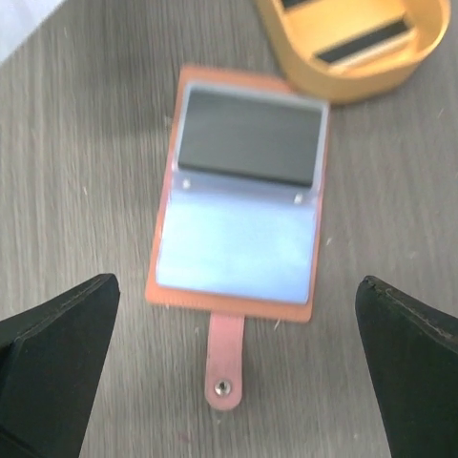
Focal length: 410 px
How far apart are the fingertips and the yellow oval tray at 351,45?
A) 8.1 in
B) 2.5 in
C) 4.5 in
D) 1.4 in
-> A
